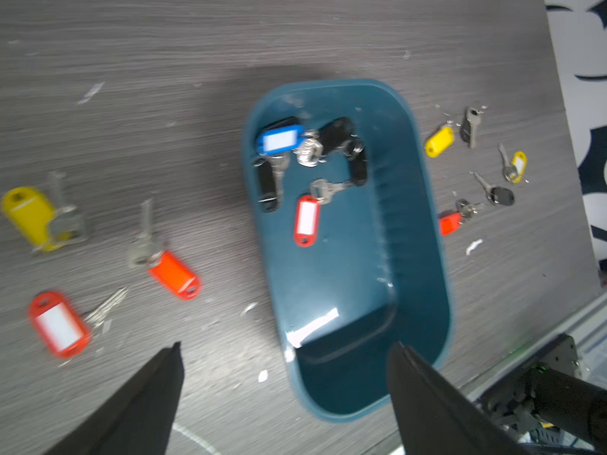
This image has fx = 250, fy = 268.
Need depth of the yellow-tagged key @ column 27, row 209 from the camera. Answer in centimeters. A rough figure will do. 18
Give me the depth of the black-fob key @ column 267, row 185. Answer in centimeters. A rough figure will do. 23
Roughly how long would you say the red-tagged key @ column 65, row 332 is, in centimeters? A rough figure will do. 5
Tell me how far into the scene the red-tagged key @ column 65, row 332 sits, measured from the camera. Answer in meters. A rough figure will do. 0.19
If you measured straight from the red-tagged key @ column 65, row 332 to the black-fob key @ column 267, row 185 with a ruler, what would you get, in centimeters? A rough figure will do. 19
